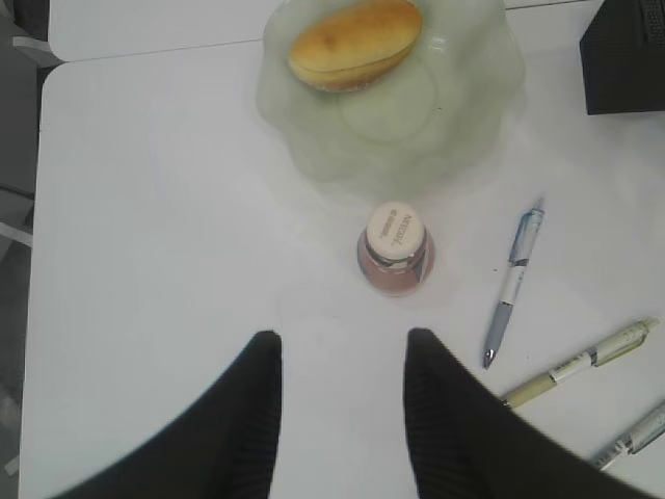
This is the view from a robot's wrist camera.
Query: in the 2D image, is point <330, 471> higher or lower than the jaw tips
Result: In the 2D image, point <330, 471> appears lower than the jaw tips.
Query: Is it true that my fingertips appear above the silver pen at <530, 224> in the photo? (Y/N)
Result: N.
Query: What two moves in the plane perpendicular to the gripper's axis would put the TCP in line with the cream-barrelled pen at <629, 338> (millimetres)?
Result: Move 226mm to the right and 148mm down.
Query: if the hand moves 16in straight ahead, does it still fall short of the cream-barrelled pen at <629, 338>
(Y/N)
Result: N.
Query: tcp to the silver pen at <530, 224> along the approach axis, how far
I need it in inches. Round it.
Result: 12in or so.
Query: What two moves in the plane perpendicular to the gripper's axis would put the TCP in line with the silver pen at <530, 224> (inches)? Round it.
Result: Move 6in to the right and 3in down.
